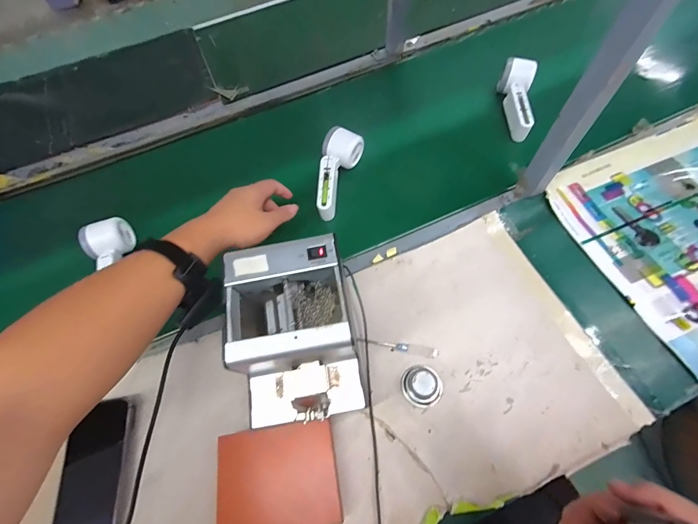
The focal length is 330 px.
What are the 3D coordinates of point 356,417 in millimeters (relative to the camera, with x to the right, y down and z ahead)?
(10, 197, 420)

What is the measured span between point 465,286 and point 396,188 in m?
0.257

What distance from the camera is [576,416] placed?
39.7cm

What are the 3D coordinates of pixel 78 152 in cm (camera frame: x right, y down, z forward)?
(-54.8, -22.3, 67.3)

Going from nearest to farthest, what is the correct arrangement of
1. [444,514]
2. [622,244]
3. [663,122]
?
[444,514] < [622,244] < [663,122]

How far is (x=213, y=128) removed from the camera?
0.678 m

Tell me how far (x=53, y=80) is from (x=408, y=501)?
1.169 meters

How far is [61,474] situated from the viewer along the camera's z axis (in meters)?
0.408

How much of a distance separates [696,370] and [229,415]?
23.66 inches

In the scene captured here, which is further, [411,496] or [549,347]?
[549,347]

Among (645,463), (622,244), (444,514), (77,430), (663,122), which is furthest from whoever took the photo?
(645,463)

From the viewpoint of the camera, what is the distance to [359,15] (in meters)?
0.931

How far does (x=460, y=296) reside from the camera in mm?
477

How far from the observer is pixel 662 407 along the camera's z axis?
0.399 m

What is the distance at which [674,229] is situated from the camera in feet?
1.655

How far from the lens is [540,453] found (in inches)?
15.06

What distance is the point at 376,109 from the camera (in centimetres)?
69.0

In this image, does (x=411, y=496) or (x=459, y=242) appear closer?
(x=411, y=496)

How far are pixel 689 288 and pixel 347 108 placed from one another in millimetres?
636

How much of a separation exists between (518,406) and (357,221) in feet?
1.218

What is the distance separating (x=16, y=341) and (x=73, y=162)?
0.579 m

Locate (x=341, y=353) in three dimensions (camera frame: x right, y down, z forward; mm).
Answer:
(-9, 102, 366)

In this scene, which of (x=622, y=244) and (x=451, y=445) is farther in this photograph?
(x=622, y=244)
